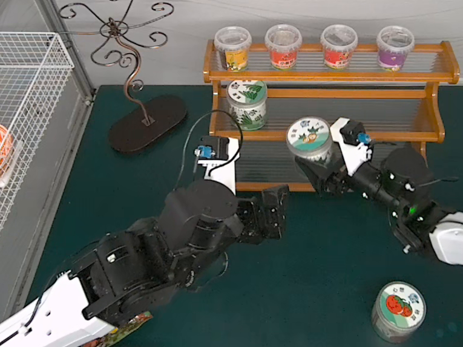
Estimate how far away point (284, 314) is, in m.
0.847
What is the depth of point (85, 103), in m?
1.263
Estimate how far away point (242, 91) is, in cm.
90.9
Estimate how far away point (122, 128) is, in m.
1.127
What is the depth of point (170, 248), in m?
0.458
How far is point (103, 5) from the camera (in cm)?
94.8
